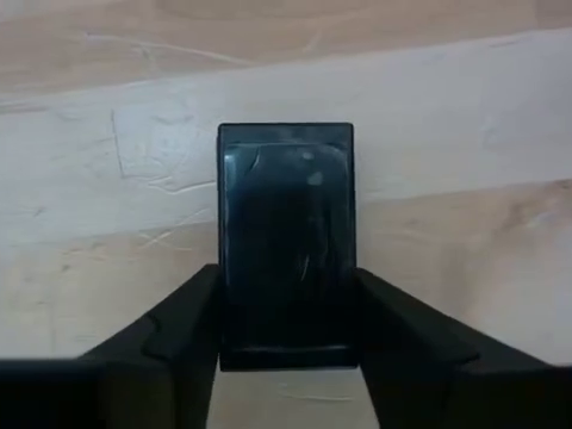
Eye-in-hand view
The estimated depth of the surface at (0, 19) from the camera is 101 mm.
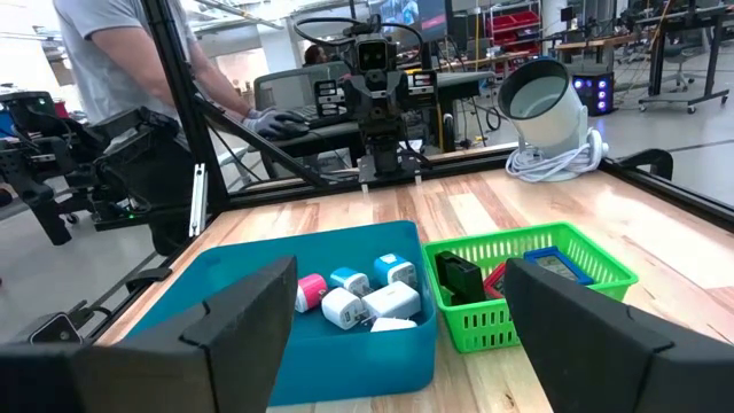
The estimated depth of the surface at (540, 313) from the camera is 88 mm.
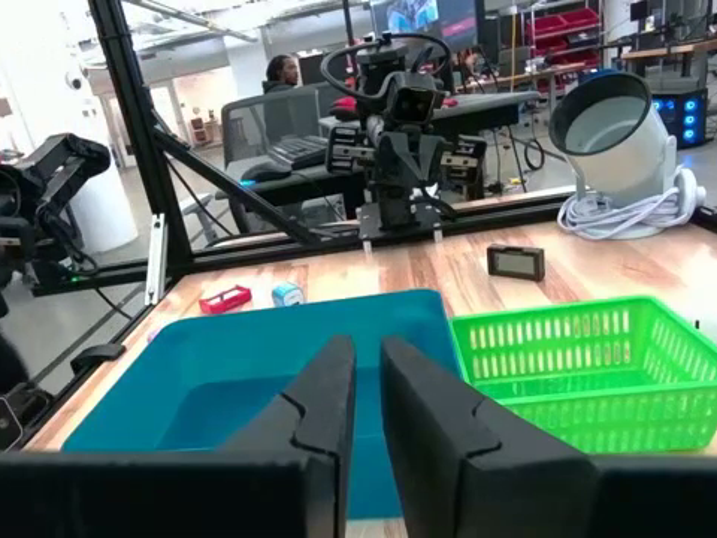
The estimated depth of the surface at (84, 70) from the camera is 2826 mm.
